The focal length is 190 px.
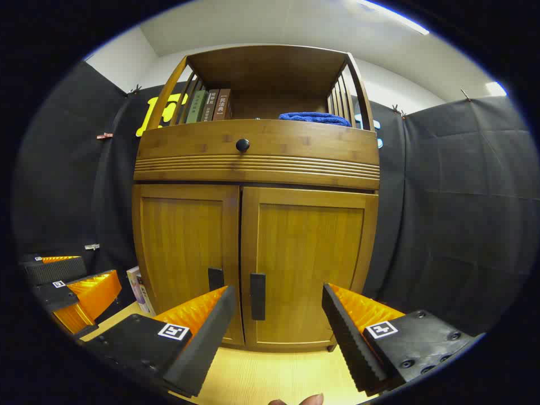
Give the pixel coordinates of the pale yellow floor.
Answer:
(264, 377)

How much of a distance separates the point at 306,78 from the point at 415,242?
1.094 m

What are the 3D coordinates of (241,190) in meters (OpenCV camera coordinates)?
(-0.058, -0.028, 0.358)

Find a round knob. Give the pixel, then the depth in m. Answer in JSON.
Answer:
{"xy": [242, 145], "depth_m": 0.336}

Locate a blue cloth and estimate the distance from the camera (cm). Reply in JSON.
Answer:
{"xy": [313, 117], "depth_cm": 49.4}

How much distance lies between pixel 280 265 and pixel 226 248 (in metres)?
0.119

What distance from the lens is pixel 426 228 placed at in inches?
26.76

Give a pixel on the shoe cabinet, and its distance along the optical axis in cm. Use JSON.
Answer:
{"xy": [256, 225], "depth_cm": 35.2}

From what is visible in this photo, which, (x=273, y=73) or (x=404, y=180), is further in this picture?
(x=404, y=180)

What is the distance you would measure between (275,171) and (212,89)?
0.699 m

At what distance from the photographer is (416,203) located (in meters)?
0.776

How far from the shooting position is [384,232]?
1.017 meters

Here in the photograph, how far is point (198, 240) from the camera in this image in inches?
14.15

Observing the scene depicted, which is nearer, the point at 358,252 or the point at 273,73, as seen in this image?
the point at 358,252

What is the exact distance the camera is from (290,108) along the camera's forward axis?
865mm

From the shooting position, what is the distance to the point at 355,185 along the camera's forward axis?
0.345 meters

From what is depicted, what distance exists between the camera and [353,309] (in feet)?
0.294

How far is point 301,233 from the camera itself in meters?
0.351

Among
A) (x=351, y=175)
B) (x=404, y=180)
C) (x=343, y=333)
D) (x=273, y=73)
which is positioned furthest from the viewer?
(x=404, y=180)

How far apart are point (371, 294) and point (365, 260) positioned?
0.996 meters

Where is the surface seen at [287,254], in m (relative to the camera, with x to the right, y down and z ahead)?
(0.036, 0.120, 0.353)
